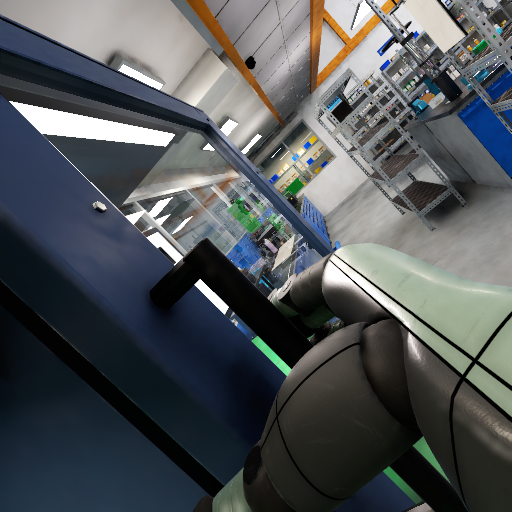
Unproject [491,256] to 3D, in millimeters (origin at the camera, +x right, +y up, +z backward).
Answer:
(1713, -4, -2382)

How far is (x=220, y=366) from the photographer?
223 mm

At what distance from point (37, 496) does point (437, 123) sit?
12.339 feet

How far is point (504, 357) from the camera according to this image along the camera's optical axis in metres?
0.061

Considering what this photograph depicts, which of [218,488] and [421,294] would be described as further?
[218,488]

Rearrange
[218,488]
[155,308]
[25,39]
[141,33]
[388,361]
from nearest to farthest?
[388,361], [155,308], [218,488], [25,39], [141,33]

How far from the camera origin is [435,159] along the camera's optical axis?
401.3cm

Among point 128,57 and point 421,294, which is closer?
point 421,294

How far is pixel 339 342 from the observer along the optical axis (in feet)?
0.305

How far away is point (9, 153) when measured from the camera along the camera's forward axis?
212mm

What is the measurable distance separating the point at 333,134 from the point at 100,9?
3.035 meters

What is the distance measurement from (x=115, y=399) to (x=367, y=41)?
9718 millimetres

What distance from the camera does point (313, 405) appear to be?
3.51 inches

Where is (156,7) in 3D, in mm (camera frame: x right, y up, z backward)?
(-574, 1433, -1889)

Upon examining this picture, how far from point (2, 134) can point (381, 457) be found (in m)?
0.277

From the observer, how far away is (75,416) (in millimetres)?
238

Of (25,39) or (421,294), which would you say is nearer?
(421,294)

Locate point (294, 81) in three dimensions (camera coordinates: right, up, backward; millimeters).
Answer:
(712, 3226, -6056)

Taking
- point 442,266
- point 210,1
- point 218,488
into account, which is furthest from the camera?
point 442,266

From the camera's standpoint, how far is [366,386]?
83mm

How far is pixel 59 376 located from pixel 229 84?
3284 mm

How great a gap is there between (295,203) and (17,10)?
712.3cm

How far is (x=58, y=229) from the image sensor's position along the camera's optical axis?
0.198 metres
